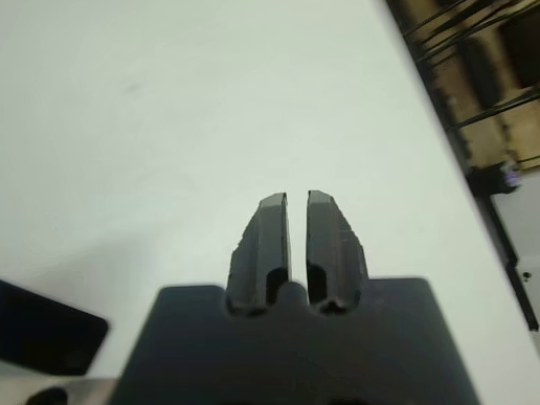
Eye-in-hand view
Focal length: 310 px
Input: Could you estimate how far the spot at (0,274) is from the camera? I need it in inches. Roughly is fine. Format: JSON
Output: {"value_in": 6}
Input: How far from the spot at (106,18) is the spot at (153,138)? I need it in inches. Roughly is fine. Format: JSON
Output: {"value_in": 3}
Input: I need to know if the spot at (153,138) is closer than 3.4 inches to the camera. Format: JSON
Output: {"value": false}
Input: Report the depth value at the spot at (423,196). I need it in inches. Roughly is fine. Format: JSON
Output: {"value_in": 15}
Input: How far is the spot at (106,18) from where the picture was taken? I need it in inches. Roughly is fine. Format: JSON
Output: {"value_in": 8}
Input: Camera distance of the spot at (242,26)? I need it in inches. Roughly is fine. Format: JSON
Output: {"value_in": 11}
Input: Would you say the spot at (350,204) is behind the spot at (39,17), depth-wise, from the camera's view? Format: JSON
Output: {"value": true}
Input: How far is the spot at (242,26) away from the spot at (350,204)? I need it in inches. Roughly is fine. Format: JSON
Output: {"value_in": 7}
